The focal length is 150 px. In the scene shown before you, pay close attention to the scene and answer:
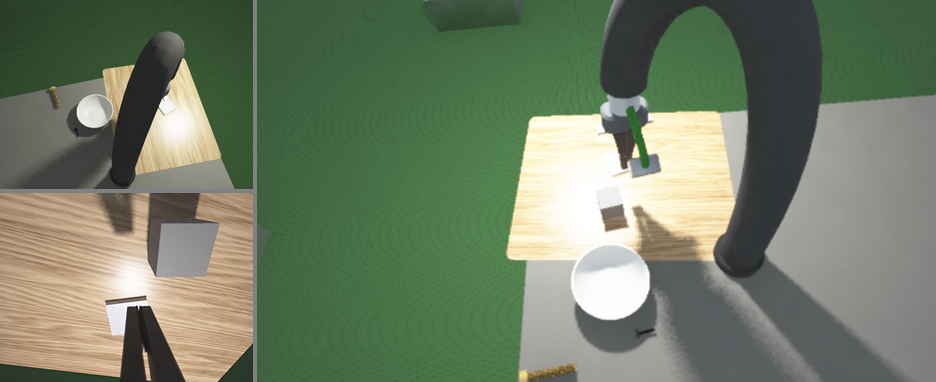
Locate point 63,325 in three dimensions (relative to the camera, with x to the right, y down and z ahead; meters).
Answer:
(-0.094, 0.058, 0.229)

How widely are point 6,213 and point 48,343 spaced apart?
18.8 centimetres

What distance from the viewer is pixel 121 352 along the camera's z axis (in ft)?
0.86

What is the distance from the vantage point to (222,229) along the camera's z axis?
0.562ft

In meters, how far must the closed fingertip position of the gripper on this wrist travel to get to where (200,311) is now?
0.15

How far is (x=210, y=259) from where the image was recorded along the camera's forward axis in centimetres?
18.8

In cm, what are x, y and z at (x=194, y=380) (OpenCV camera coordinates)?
(13.8, 19.2, 31.3)

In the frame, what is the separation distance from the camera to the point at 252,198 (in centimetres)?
15.8

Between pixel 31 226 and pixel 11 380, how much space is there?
1789 mm

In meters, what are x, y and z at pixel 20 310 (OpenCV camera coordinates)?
(-0.148, 0.032, 0.212)

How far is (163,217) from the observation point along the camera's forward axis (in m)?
0.16

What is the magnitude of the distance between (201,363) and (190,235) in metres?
0.26

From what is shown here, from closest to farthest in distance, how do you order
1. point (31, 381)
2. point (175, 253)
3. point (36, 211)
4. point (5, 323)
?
point (175, 253)
point (36, 211)
point (5, 323)
point (31, 381)

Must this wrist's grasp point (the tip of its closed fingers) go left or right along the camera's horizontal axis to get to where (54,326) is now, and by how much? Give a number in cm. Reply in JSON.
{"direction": "left", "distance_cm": 11.7}

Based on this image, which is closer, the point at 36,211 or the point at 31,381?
the point at 36,211

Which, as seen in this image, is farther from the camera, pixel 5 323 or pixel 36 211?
pixel 5 323

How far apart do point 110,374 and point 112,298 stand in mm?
173

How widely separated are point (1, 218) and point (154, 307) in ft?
0.68

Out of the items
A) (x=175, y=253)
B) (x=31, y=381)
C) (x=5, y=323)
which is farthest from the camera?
(x=31, y=381)

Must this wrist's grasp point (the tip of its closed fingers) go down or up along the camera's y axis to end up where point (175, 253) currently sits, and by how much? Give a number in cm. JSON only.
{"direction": "up", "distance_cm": 4.7}

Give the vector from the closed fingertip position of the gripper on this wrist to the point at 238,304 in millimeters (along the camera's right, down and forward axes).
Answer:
(154, 8, 104)

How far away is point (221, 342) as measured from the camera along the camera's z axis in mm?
261

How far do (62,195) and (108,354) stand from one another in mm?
239

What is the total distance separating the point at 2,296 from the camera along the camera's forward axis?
7.89 inches

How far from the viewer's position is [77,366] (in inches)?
10.86

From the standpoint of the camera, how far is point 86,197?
0.496ft
